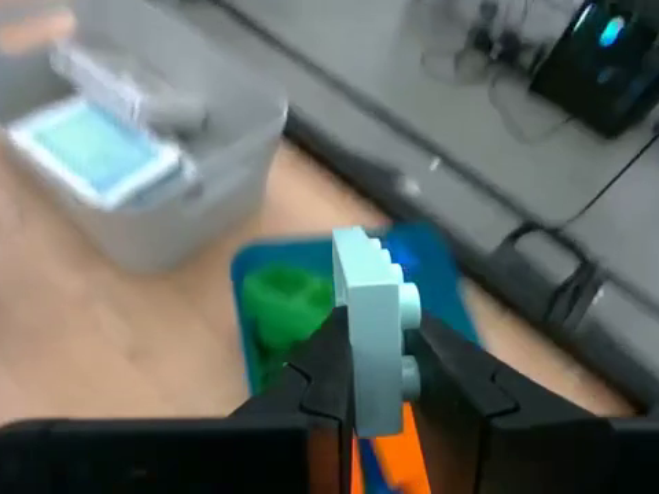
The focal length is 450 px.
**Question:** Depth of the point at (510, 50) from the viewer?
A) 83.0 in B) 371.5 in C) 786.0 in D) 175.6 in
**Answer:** A

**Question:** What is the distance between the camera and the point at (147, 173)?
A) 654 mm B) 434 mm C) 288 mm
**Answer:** C

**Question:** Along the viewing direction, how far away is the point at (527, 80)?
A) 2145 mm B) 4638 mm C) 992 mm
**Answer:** A

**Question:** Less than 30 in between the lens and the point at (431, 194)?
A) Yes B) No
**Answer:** B

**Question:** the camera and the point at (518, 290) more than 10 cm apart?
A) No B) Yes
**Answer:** B

